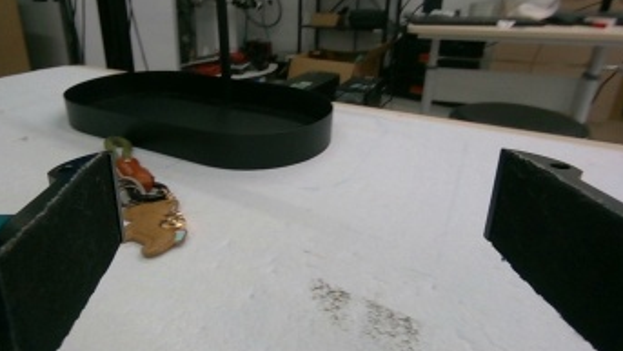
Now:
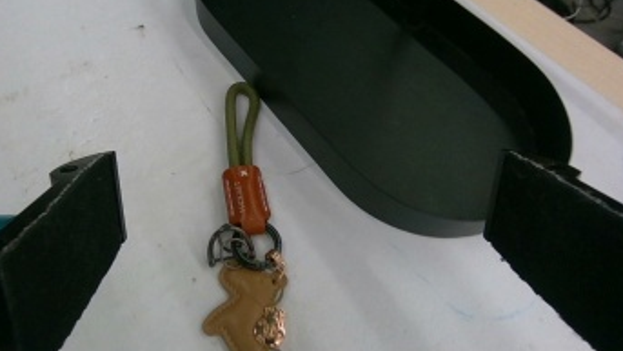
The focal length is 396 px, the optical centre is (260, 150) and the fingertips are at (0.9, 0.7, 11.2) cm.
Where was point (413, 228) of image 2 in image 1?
[262, 162]
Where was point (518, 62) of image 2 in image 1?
[295, 95]
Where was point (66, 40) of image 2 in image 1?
out of view
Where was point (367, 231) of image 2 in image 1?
[233, 176]
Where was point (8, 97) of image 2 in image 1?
out of view
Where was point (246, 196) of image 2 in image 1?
[132, 168]
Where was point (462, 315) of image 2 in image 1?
[311, 189]
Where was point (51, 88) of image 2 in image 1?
out of view
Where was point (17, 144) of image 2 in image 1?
out of view
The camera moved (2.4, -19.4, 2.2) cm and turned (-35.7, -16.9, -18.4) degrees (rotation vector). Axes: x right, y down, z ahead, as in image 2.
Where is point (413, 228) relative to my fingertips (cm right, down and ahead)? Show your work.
Match in image 1: (262, 162)
Lens distortion: small
Corrected for the turn = (262, 162) rotated by (35.7, 16.9, 18.4) degrees = (441, -97)
Shift in y = -97 - 228 = -325 px
Pixels from centre = -97 - 150 = -247 px
Depth = (focal length * move down - pixels from centre * move ahead) / shift = (396 * (-19.4) - (-247) * 2.2) / (-325) = (-7682.4 - (-543.4)) / (-325) = -7139 / (-325) = 22.0 cm
Right of the camera = (x - centre x) * depth / focal length = (413 - 260) * 22.0 / 396 = 8.5 cm
Down from the camera = (y - centre y) * depth / focal length = (228 - 150) * 22.0 / 396 = 4.3 cm
From the fingertips = (right, down, depth) - fingertips = (8.5, 4.3, 22.0) - (0.9, 0.7, 11.2) = (7.6, 3.6, 10.8) cm
Is that point where the fingertips would close? no
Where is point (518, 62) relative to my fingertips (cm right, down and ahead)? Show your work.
Match in image 1: (295, 95)
Lens distortion: small
Corrected for the turn = (295, 95) rotated by (35.7, 16.9, 18.4) degrees = (537, -198)
Shift in y = -198 - 62 = -260 px
Pixels from centre = -198 - 150 = -348 px
Depth = (focal length * move down - pixels from centre * move ahead) / shift = (396 * (-19.4) - (-348) * 2.2) / (-260) = (-7682.4 - (-765.6)) / (-260) = -6916.8 / (-260) = 26.6 cm
Right of the camera: about 17.5 cm
Down from the camera: about -5.9 cm
From the fingertips = (right, down, depth) - fingertips = (17.5, -5.9, 26.6) - (0.9, 0.7, 11.2) = (16.6, -6.6, 15.4) cm
Is that point where the fingertips would close? no
